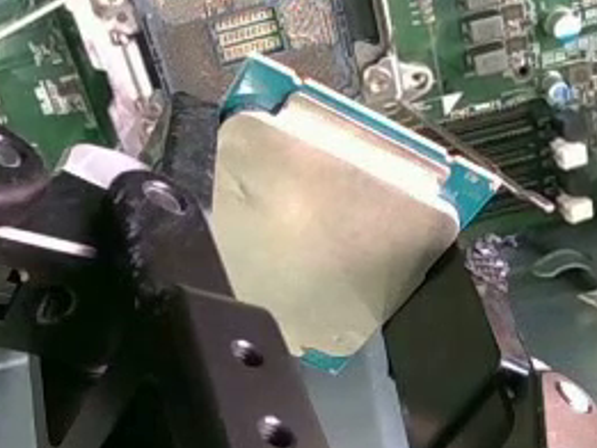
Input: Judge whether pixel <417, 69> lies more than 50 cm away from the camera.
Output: nope
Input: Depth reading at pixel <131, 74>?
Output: 27.2 cm
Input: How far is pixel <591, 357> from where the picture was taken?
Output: 26.0 cm
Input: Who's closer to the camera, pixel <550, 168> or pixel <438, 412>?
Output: pixel <438, 412>
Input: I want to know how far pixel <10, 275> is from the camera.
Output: 10.8 cm
